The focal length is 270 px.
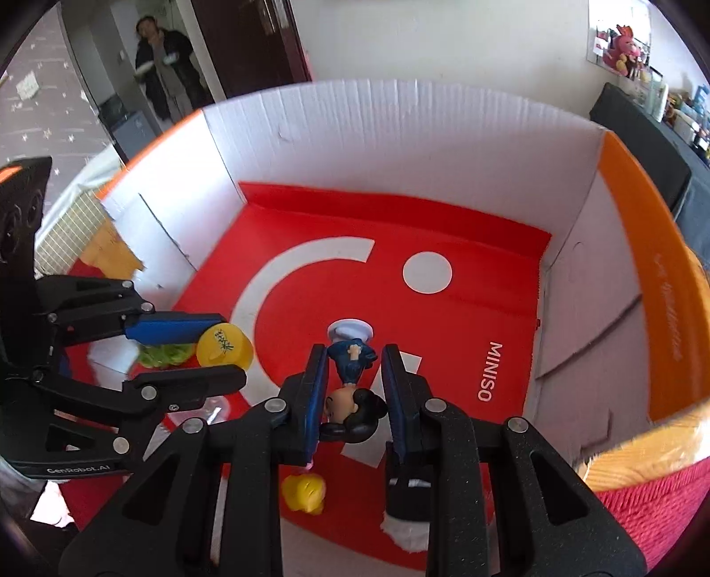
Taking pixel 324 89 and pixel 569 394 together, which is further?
pixel 324 89

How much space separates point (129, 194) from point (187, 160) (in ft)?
0.190

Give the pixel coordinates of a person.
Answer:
(164, 67)

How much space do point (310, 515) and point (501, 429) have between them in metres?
0.103

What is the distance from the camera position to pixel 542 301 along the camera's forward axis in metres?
0.142

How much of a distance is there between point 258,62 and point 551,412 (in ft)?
4.285

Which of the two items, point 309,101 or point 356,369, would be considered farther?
point 309,101

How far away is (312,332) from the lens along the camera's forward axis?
0.164 meters

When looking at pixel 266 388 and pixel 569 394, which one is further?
pixel 266 388

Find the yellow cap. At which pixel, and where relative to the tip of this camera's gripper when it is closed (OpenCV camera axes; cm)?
(224, 346), offset (-6.5, -0.4, -0.5)

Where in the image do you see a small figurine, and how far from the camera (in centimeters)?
[352, 386], 10.2 centimeters

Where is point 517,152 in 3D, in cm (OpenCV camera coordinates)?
(8.8, -7.0, 11.4)

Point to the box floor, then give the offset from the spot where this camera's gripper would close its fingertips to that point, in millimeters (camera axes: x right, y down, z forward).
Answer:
[444,320], offset (53, -15, 24)

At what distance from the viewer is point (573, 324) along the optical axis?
0.102 m

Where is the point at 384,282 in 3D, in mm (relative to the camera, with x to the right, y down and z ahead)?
(20, 0, 175)

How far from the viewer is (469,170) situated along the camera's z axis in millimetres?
139

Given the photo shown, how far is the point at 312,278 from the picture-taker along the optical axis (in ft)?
0.611

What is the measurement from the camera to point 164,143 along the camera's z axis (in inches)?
5.79

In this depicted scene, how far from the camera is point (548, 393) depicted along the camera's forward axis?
108 millimetres

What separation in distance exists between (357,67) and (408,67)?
234mm

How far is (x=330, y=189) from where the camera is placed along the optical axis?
19.7cm
